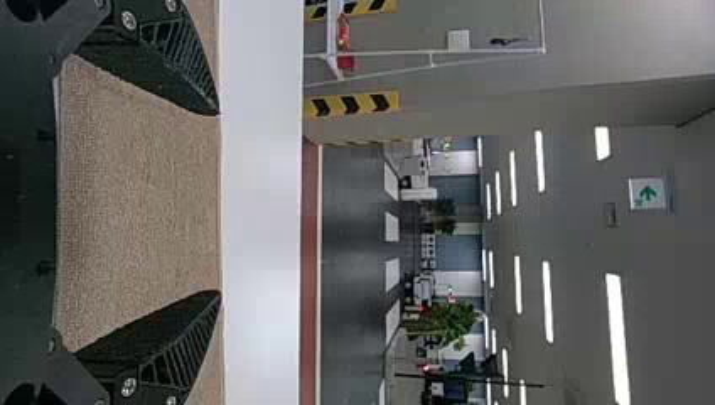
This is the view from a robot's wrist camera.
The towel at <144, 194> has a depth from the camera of 1.0 ft.
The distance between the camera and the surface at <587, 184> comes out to 13.9 ft.
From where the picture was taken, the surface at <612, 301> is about 11.6 ft away.
